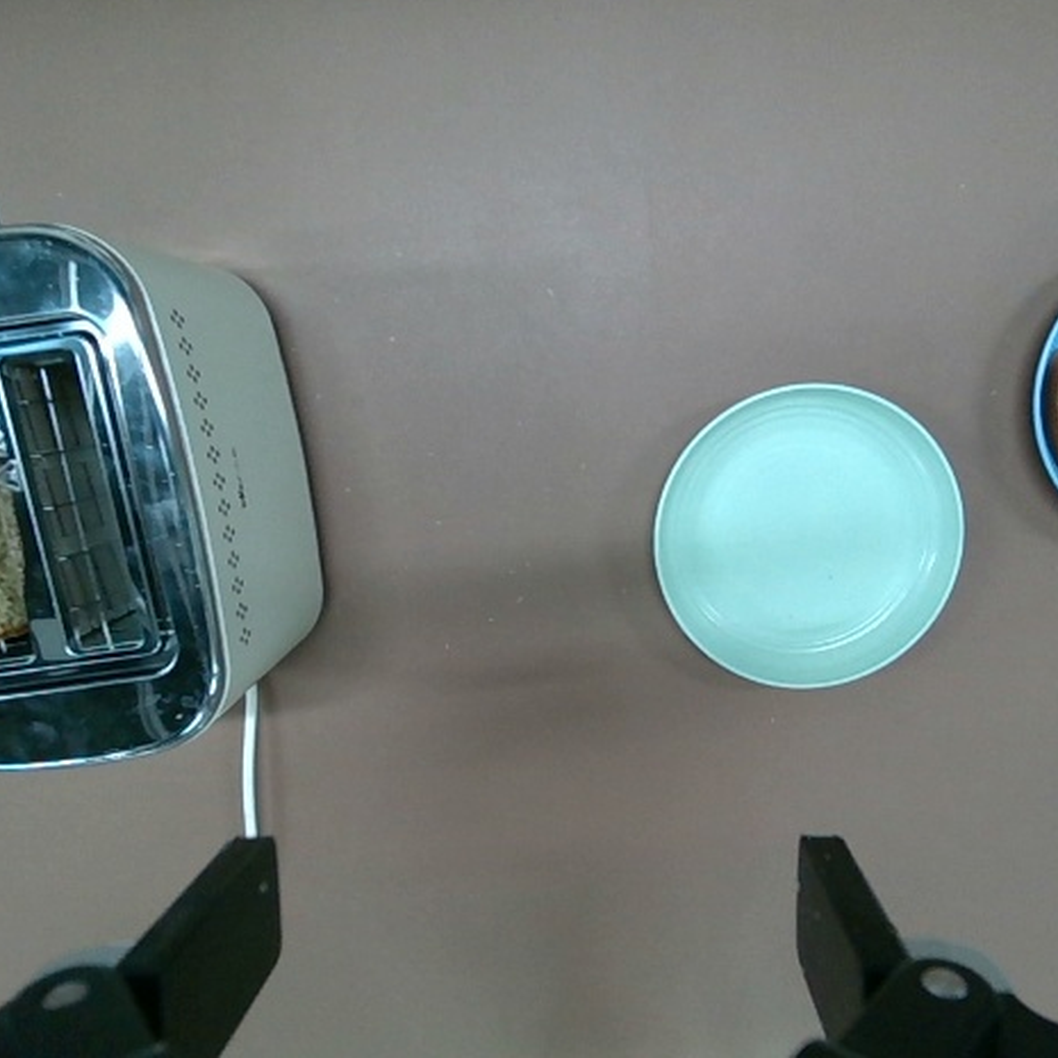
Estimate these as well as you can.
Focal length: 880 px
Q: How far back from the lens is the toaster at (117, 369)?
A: From the viewpoint of this photo, the toaster at (117, 369) is 15.2in away.
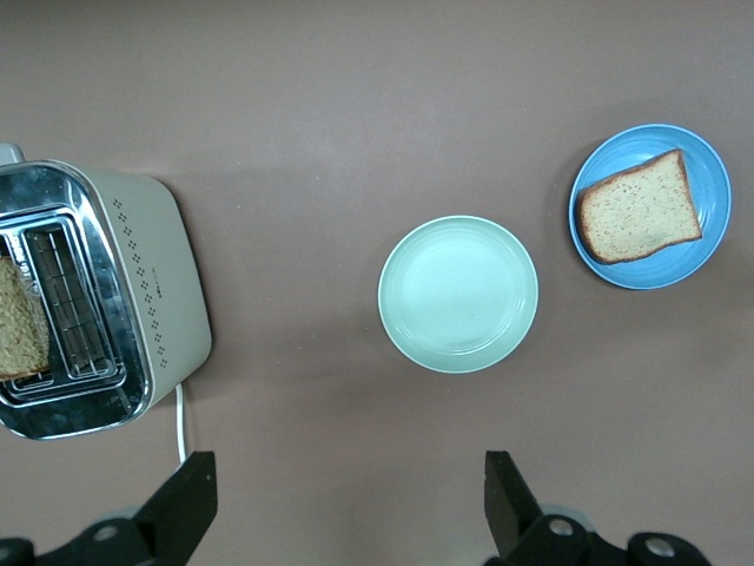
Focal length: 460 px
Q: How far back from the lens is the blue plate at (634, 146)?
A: From the viewpoint of this photo, the blue plate at (634, 146) is 22.1in away.
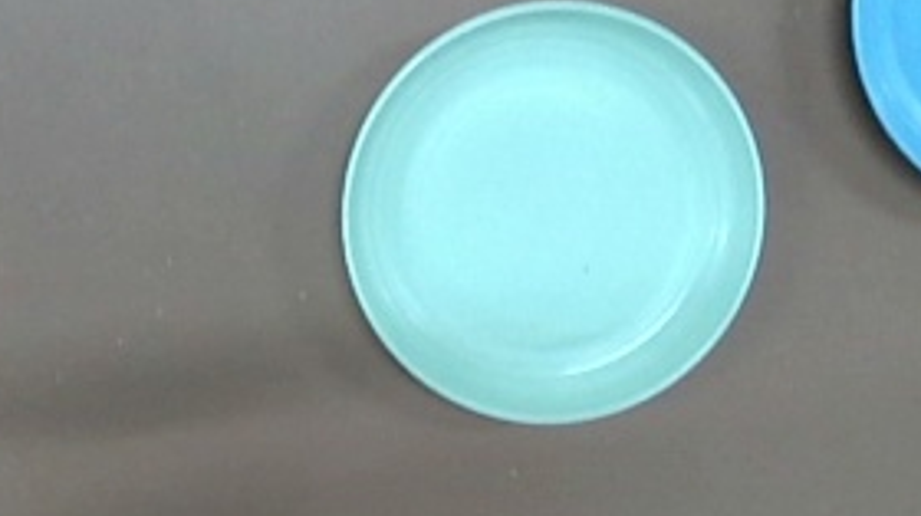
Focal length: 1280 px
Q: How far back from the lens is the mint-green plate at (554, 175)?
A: From the viewpoint of this photo, the mint-green plate at (554, 175) is 24.2in away.
